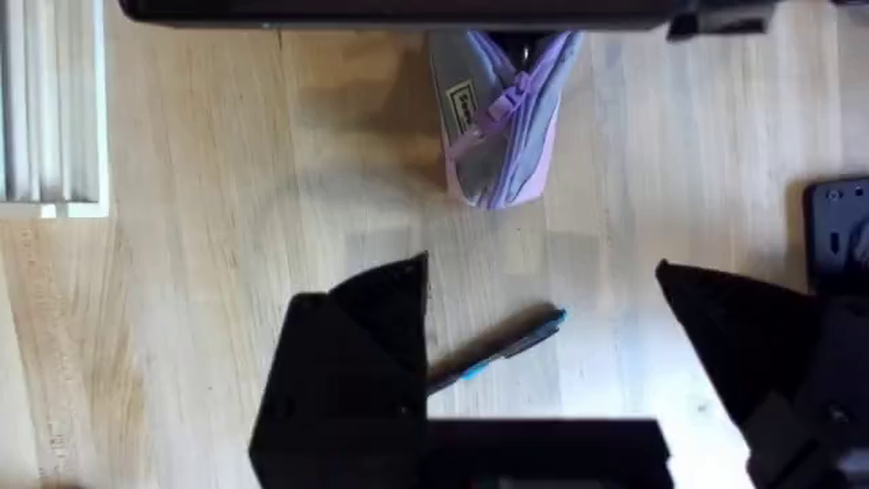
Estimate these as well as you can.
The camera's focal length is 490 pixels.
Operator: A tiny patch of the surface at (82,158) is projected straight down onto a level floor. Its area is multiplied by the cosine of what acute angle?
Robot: 11 deg.
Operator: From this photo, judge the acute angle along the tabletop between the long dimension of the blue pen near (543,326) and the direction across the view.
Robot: 27 deg.
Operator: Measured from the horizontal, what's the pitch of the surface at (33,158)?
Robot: 82 deg.
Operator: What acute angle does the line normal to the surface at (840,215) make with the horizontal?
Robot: 86 deg.
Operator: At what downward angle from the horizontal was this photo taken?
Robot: 86 deg.
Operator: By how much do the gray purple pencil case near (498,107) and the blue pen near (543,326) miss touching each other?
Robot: 8.8 cm.
